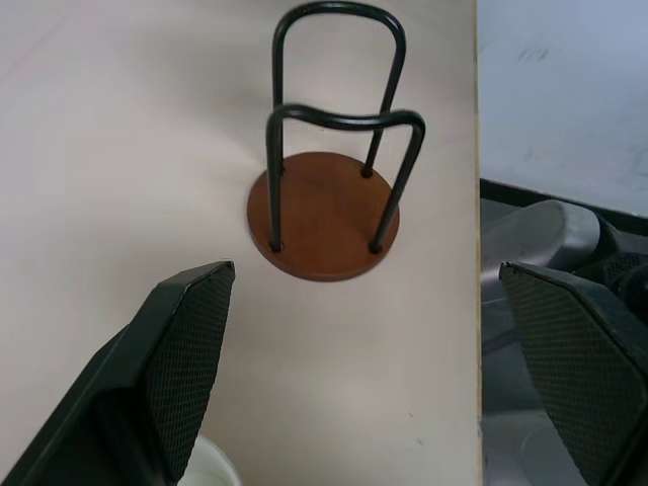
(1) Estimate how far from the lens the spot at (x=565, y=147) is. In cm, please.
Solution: 90.5
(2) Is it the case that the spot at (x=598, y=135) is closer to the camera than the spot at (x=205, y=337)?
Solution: no
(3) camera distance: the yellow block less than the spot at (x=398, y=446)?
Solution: not in the image
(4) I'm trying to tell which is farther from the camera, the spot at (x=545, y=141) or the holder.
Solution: spot at (x=545, y=141)
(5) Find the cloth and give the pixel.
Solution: not in view
